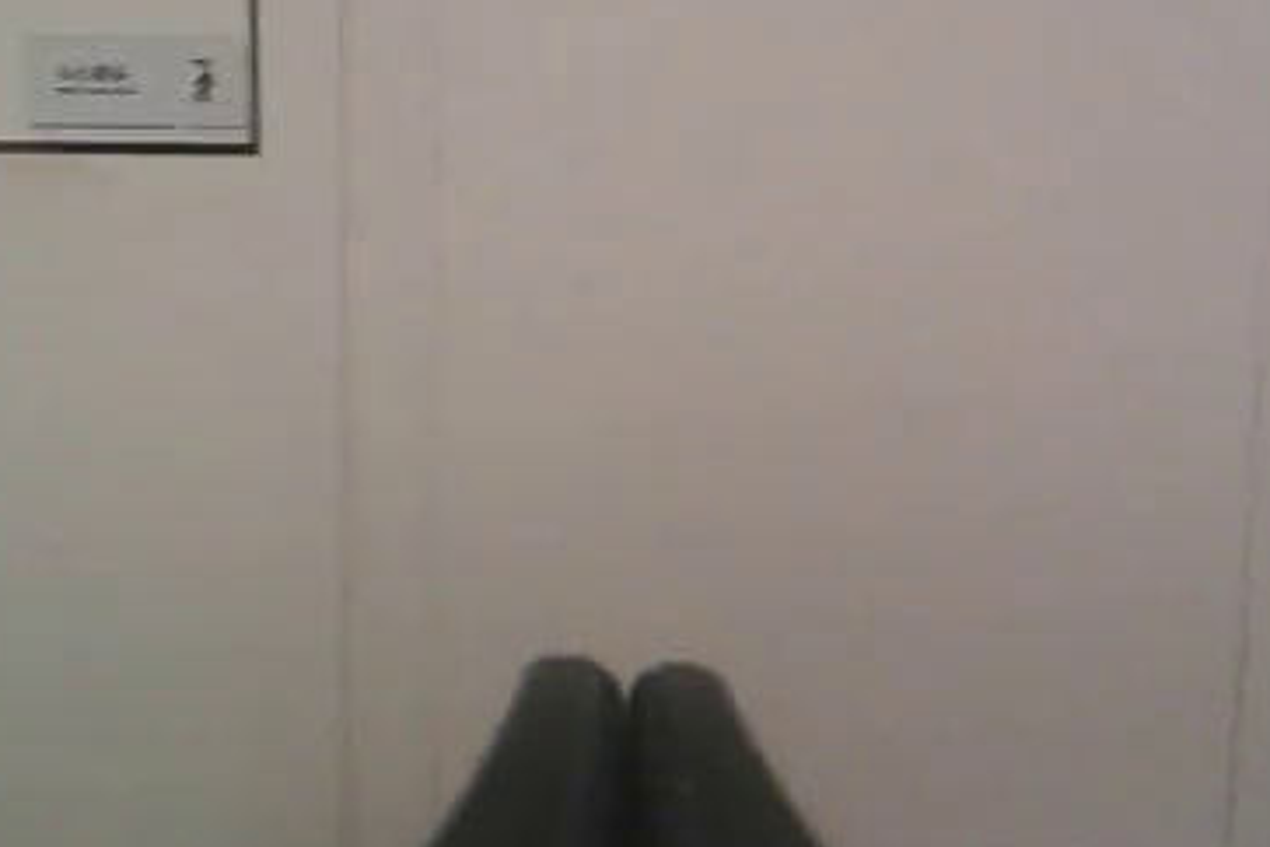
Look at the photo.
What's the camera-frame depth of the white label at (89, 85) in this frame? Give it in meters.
Looks like 0.828m.
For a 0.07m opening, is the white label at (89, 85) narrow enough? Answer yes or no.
Yes
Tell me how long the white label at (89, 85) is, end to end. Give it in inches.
I make the white label at (89, 85) about 4.2in.
